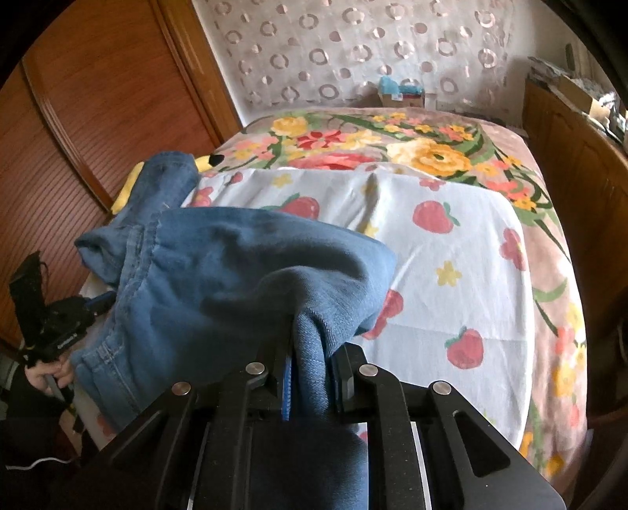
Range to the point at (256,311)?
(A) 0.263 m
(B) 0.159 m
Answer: B
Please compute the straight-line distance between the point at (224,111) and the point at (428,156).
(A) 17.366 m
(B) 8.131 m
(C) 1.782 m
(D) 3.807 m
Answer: C
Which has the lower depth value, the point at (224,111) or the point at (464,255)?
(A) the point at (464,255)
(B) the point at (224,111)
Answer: A
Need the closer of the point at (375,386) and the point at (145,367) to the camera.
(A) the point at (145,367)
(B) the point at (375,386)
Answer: B
